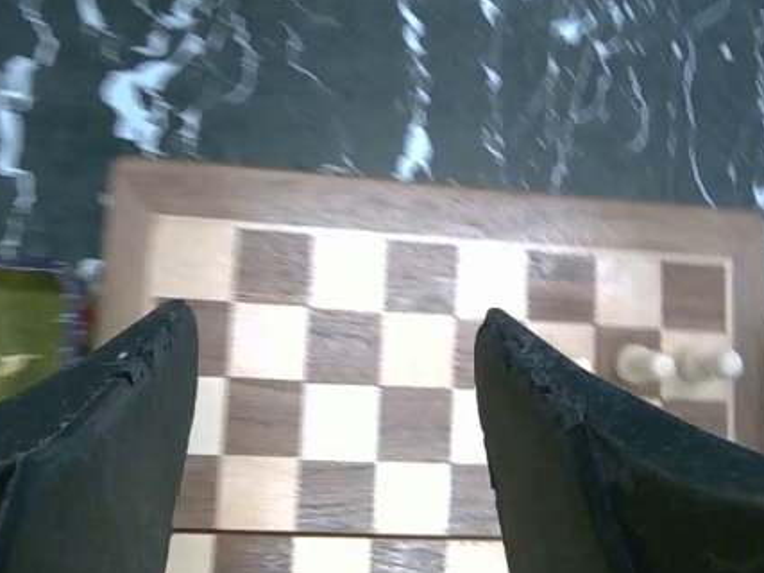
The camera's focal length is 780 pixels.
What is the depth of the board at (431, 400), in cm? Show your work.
Real size ~ 14.4 cm
Edges: (419, 542), (451, 189)
Size in the image = sqrt((451 - 419)**2 + (542 - 189)**2) = 354 px
Distance = focal length * real size / size in the image = 780 * 14.4 / 354 = 31.7 cm
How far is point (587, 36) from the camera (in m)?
0.37
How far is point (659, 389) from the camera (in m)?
0.33
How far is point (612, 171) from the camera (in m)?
0.37
